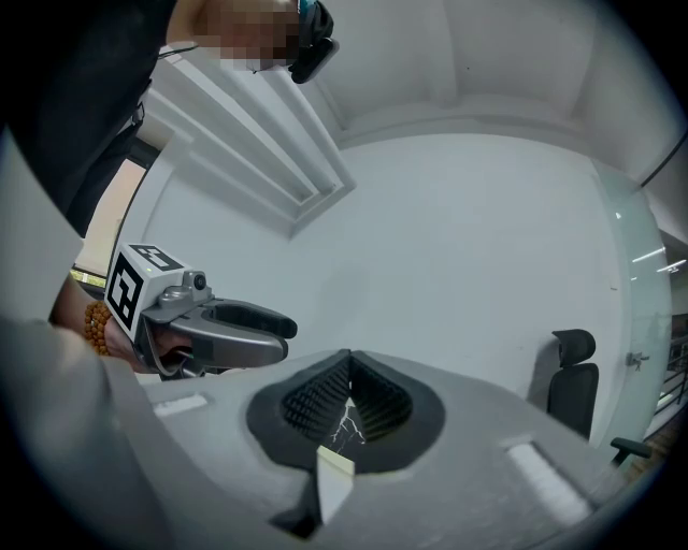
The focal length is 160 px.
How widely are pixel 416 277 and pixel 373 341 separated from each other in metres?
0.424

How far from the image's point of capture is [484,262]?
2.298 feet

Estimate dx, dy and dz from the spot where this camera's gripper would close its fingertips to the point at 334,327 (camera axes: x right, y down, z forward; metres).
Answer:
(-0.062, 0.293, 0.869)

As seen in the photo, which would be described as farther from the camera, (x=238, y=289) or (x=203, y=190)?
(x=238, y=289)

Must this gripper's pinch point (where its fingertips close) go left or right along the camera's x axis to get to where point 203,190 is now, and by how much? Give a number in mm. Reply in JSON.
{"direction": "left", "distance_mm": 806}

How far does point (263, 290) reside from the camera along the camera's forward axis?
1.153 meters

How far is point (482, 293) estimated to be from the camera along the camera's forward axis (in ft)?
2.221

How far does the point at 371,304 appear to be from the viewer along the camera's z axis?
36.04 inches

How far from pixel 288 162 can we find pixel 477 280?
1429 mm

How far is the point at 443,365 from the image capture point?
2.224 feet

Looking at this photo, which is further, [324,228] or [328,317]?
[324,228]

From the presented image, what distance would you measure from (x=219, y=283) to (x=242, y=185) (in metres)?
0.658

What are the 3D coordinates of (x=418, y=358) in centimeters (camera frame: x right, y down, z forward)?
(37.5, 44.8, 73.9)

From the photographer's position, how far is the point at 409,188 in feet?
3.207

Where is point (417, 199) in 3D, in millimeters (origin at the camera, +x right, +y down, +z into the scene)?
(456, -462, 936)

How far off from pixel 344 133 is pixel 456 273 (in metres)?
1.861

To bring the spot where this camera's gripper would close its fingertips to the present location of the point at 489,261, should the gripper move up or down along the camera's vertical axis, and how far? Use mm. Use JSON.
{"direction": "up", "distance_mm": 105}

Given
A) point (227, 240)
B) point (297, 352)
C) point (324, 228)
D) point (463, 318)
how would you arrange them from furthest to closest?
point (324, 228) → point (297, 352) → point (227, 240) → point (463, 318)

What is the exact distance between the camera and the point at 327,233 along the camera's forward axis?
1175mm

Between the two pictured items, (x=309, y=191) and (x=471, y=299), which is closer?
(x=471, y=299)

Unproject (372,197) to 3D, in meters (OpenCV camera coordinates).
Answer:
(0.188, -0.529, 1.083)

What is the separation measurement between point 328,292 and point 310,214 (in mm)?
695

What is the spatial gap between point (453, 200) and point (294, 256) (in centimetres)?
119.3

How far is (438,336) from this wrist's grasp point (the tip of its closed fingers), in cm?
82.8

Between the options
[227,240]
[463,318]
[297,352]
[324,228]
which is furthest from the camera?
[324,228]

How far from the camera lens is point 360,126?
1.462m

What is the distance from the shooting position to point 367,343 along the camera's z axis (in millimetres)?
870
